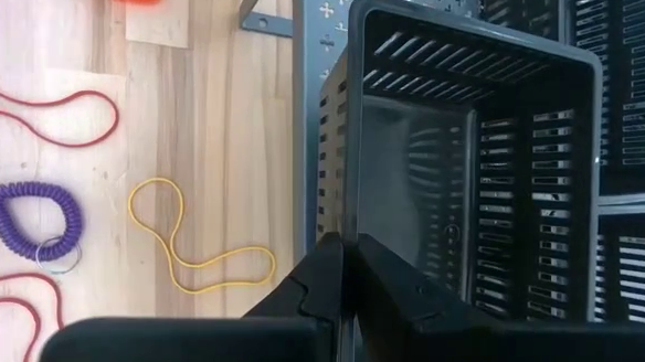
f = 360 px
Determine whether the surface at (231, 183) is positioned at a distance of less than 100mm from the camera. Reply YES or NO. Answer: NO.
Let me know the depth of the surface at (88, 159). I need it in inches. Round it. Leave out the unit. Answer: 9
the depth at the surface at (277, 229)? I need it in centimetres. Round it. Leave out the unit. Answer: 30
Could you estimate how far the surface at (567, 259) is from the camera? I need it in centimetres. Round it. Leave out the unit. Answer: 14
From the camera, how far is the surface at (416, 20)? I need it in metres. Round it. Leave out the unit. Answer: 0.11
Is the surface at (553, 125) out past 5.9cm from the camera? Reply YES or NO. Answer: YES.
